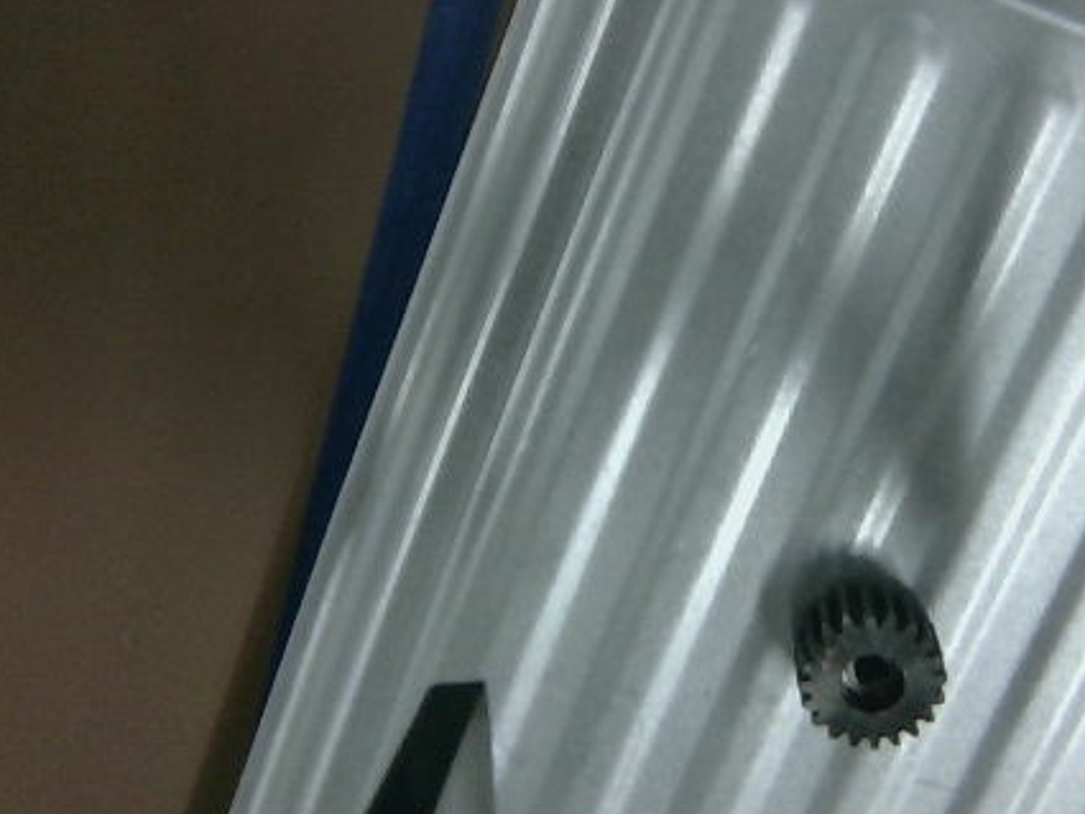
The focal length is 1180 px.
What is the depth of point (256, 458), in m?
0.18
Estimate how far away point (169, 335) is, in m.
0.18
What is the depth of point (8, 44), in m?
0.17
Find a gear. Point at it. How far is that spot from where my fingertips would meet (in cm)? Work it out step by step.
Where the fingertips would meet: pixel (794, 728), depth ≈ 16.0 cm
Gear: pixel (871, 677), depth ≈ 17.0 cm
Ahead = object depth − fingertip depth = 17.0 − 16.0 = 1.0 cm
Right of the fingertips ≈ 1.2 cm
Down from the fingertips ≈ -0.3 cm
Total distance = √(ahead² + right² + down²) = √(1.0² + 1.2² + (-0.3)²) = 1.6 cm
